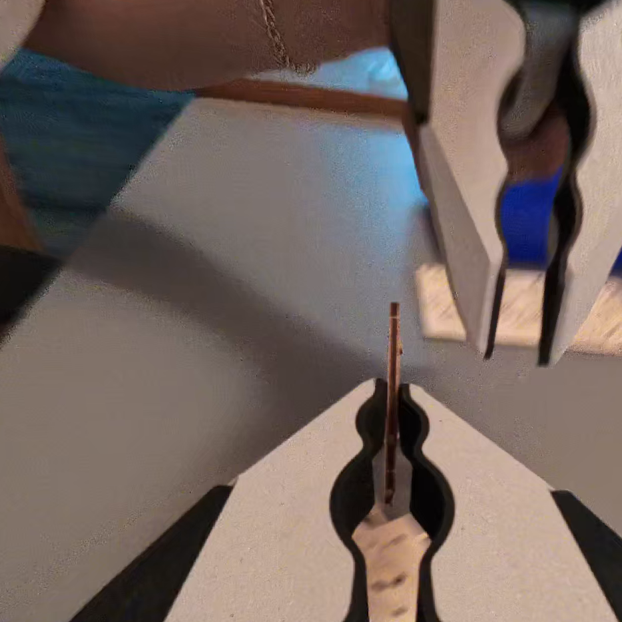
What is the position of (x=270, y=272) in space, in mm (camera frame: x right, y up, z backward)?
(-27, 23, -428)

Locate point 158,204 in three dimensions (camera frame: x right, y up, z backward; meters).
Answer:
(-0.123, 0.080, -0.515)

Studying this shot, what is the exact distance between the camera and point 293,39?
12.31 inches

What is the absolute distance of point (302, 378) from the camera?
0.325 metres

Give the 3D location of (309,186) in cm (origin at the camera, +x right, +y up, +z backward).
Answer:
(0.4, 11.0, -56.5)

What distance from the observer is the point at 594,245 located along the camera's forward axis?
0.142 meters

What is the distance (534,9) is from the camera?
178 millimetres

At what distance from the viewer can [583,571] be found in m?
0.067

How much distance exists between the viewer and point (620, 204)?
0.474 ft

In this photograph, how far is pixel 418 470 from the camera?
0.316 ft

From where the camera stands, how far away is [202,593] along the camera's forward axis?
0.071m

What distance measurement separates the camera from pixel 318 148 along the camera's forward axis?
655 millimetres
